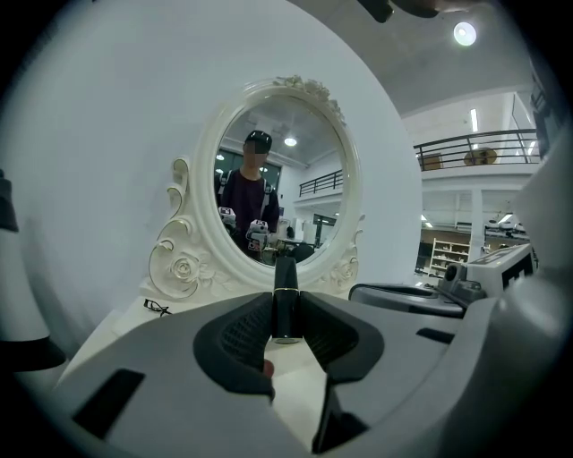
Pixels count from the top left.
the surface at [347, 321] camera distance = 2 inches
the surface at [329, 165] camera range = 18 inches
the surface at [250, 256] z-depth = 14 inches
the surface at [191, 236] camera range = 10 inches
depth of the surface at [172, 255] = 9 inches
